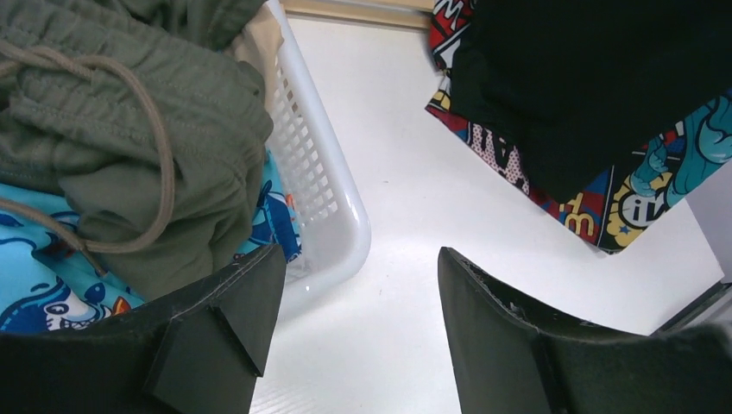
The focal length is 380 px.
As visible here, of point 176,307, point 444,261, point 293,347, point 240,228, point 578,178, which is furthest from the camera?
point 578,178

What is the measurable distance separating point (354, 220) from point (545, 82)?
322mm

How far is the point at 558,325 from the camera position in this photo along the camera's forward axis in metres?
0.070

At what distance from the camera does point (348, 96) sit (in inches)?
16.62

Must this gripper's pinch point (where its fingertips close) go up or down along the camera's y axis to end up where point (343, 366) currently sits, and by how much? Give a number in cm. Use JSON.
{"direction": "down", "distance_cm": 12.3}

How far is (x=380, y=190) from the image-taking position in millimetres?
404

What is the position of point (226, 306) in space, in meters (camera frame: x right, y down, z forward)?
(-0.036, 0.024, 0.093)

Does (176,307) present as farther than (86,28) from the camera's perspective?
No

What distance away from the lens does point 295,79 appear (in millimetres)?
278

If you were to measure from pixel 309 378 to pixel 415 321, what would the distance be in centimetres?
11.8

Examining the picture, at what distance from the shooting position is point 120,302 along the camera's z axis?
220 millimetres

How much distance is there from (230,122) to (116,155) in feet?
0.193

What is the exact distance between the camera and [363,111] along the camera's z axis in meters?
0.425

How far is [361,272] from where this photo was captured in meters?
0.368

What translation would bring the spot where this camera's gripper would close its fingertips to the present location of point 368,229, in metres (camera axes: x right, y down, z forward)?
(0.003, -0.004, 0.114)

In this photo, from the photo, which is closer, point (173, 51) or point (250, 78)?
point (173, 51)

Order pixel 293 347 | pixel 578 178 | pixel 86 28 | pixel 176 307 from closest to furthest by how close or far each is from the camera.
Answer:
pixel 176 307, pixel 86 28, pixel 293 347, pixel 578 178

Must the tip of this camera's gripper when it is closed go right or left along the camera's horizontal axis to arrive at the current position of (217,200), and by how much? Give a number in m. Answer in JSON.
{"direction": "left", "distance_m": 0.081}

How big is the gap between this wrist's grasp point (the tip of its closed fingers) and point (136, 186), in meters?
0.119

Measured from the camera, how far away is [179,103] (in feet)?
0.623

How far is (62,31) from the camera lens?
0.173 meters

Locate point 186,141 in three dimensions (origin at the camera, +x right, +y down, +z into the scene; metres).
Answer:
(-0.094, -0.036, 0.189)

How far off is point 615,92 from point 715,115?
0.086 m

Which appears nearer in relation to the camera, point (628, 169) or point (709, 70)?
point (709, 70)

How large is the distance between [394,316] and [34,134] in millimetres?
301

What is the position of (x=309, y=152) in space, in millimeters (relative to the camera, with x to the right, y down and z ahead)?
(-47, -45, 283)

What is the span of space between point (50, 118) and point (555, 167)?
48.0 cm
